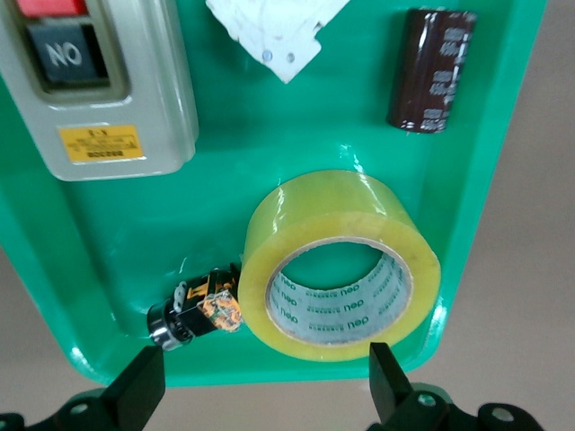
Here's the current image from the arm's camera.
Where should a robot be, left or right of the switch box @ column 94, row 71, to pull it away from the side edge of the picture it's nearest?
Right.
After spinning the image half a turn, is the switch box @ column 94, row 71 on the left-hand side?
No.
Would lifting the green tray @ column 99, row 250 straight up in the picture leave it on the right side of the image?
No.
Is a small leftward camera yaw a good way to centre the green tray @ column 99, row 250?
Yes.
